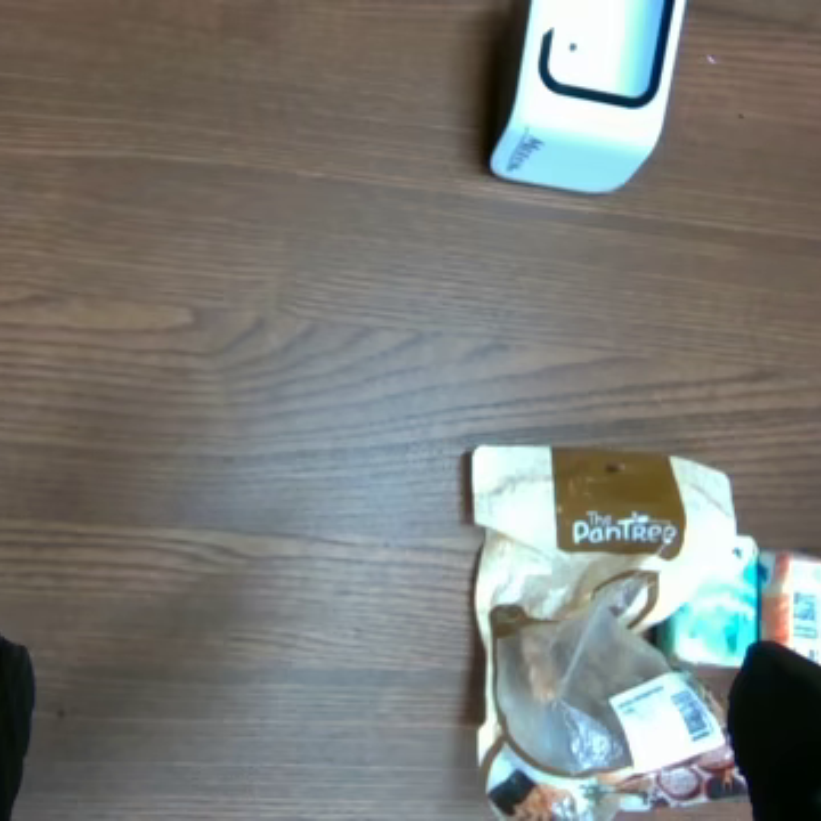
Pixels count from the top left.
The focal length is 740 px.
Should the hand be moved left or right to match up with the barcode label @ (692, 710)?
right
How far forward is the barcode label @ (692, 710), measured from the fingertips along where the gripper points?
19.9 cm
